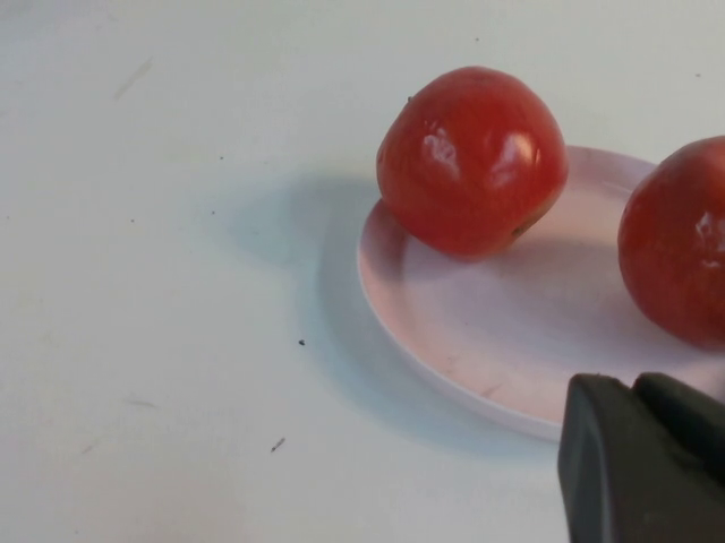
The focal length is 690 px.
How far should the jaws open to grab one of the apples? 77 millimeters
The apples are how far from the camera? 274 millimeters
